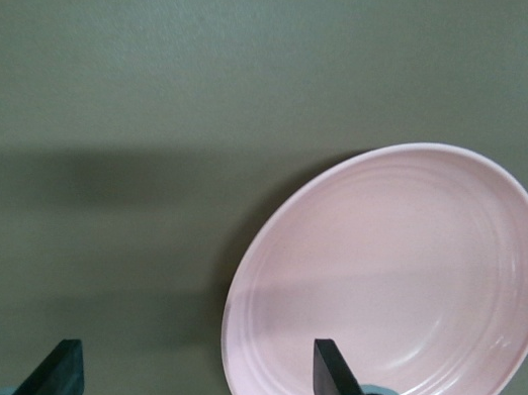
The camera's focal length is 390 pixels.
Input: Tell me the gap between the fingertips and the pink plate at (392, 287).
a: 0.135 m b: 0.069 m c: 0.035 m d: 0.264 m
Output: a
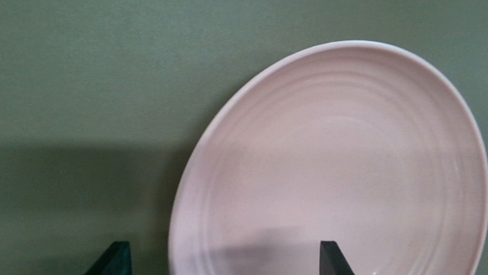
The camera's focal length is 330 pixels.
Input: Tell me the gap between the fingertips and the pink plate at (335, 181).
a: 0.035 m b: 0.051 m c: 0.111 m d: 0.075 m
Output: d
